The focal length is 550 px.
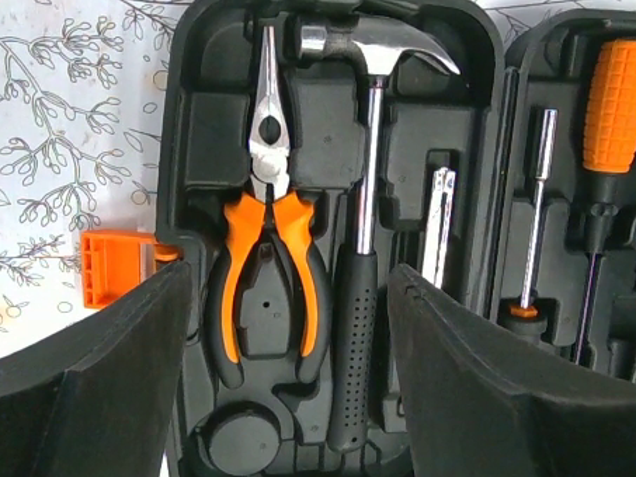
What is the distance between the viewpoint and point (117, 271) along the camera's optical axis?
0.248 meters

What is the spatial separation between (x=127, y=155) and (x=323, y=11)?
0.353 feet

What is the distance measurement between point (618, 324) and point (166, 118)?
10.16 inches

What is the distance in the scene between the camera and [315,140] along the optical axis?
23.3 cm

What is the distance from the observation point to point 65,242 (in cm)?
24.7

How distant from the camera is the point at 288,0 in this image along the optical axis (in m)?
0.215

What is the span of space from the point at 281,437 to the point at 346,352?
0.054 metres

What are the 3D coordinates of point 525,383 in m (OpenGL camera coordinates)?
(0.027, -0.019, -0.073)

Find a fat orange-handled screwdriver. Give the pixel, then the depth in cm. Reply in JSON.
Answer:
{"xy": [622, 103], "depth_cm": 25.4}

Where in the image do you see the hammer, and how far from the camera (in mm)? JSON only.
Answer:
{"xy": [360, 284], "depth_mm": 257}

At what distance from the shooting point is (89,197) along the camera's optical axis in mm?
244

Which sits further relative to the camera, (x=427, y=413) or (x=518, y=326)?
(x=518, y=326)

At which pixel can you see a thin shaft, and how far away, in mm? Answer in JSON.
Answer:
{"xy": [537, 215], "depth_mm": 266}

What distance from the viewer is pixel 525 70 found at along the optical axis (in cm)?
24.5

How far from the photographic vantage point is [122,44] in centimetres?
23.0

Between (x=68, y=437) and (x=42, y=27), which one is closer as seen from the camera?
(x=68, y=437)

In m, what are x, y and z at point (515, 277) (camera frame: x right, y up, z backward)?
(0.096, -0.019, -0.270)

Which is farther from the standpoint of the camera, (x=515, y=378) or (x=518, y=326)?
(x=518, y=326)

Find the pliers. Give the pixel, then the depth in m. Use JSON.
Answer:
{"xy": [294, 225], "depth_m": 0.239}

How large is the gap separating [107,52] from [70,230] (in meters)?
0.082

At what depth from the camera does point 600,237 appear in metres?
0.276
